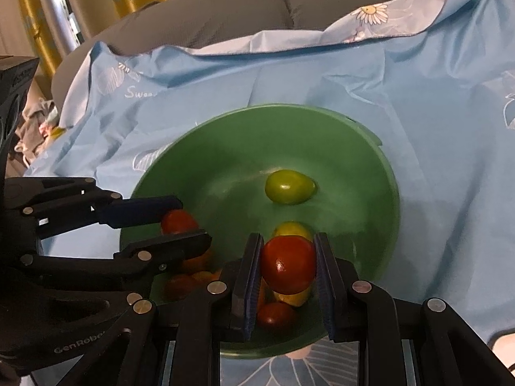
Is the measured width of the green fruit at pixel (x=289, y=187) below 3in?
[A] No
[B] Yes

[B] Yes

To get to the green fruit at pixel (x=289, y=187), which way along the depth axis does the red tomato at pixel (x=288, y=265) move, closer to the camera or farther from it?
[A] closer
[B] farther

[B] farther

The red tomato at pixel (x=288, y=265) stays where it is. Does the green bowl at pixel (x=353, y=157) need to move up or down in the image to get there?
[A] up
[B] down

[B] down

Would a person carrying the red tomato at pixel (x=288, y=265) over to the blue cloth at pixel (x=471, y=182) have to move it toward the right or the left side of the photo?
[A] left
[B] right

[B] right

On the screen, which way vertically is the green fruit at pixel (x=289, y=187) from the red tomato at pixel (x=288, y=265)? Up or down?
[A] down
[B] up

[B] up

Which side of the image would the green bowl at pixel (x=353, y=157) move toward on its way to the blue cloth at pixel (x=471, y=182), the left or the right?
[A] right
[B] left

[A] right

